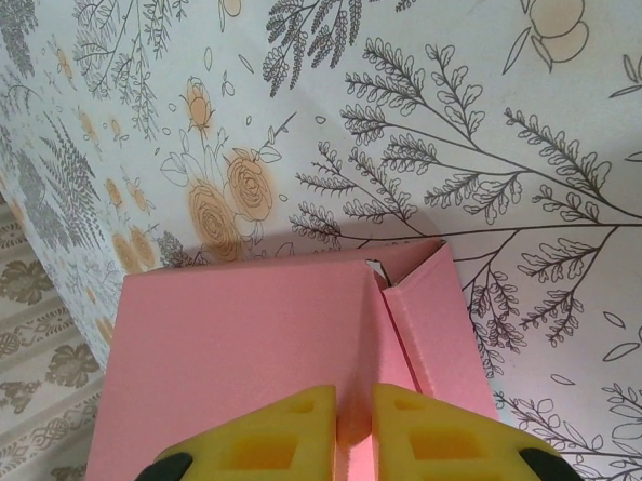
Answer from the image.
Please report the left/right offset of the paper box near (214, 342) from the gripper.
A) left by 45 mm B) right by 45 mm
A)
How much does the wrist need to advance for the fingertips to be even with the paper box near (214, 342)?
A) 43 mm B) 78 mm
A)
